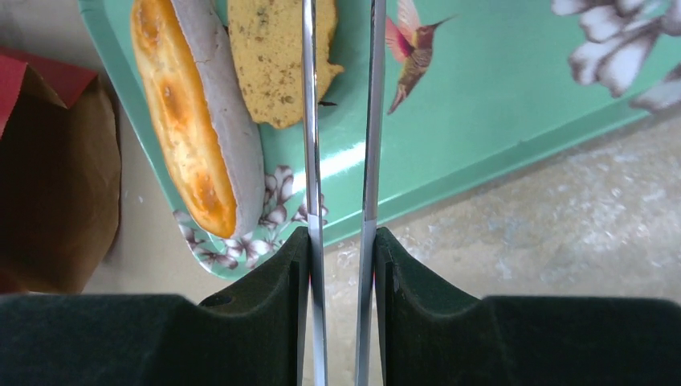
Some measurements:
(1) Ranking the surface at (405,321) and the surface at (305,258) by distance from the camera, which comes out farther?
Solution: surface at (305,258)
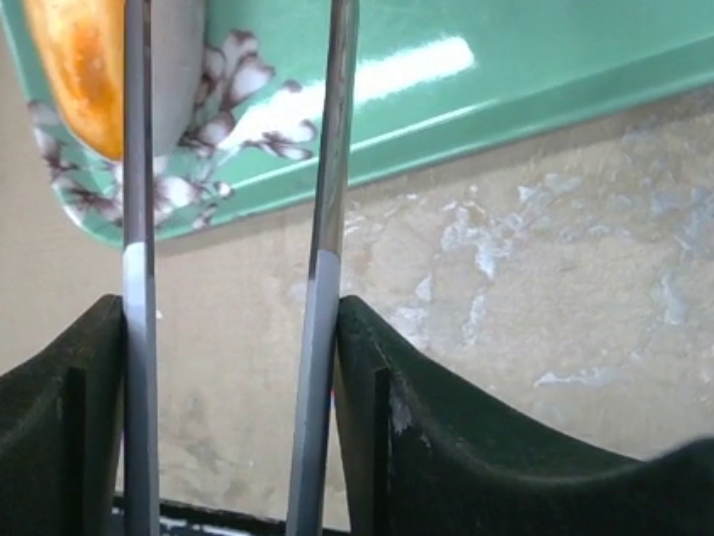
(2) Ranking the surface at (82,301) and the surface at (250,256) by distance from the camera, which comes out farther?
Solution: surface at (82,301)
